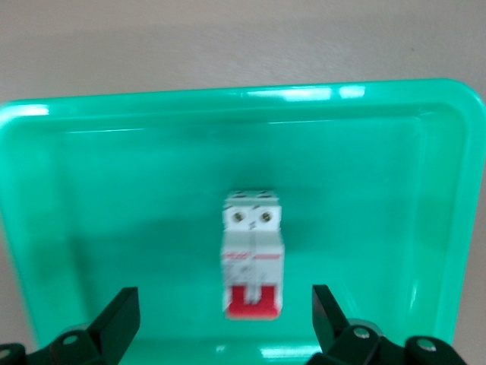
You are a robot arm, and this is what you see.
side shift to align with the green tray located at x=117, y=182: left 88 millimetres
end effector advance needed to reach the green tray: 71 millimetres
Up/down to aim the gripper at the green tray (camera frame): up
